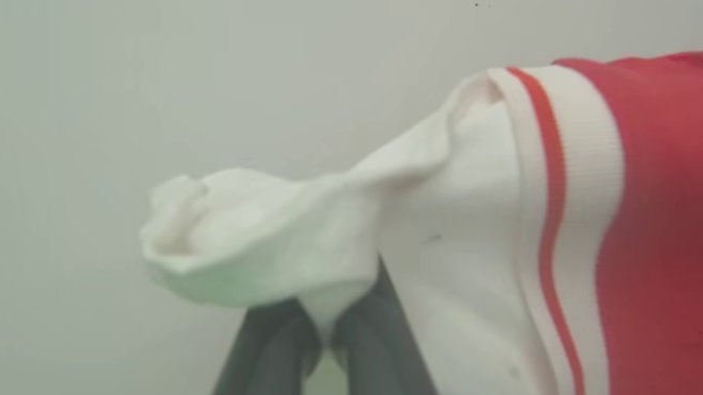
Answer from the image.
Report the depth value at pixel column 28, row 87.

~30 centimeters

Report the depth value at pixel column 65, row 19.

~29 centimeters

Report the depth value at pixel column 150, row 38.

~30 centimeters

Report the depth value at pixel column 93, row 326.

~34 centimeters

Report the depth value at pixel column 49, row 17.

~29 centimeters

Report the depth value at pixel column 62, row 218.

~32 centimeters

